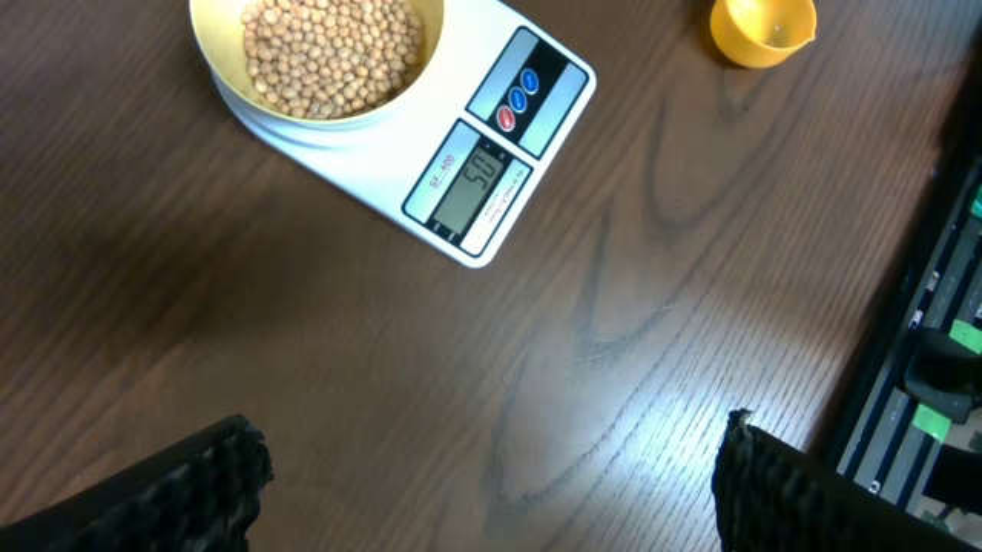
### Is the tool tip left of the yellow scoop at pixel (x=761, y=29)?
yep

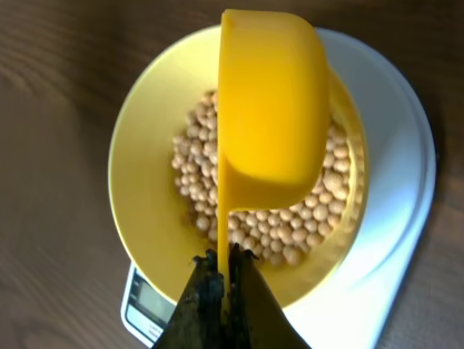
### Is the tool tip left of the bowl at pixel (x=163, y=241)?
nope

